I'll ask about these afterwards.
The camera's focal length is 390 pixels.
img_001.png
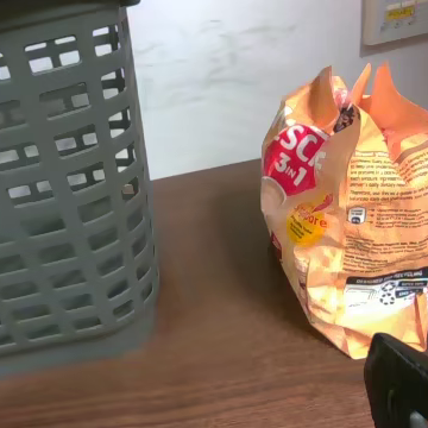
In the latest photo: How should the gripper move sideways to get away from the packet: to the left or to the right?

Left.

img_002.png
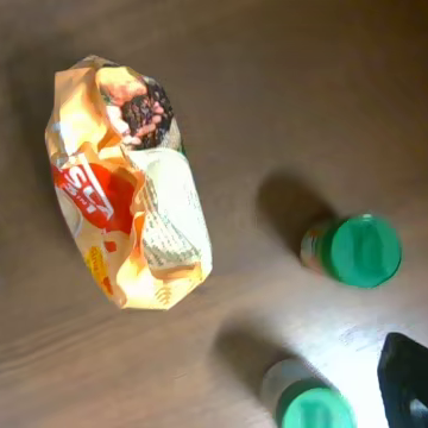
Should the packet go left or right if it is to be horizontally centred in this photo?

Right.

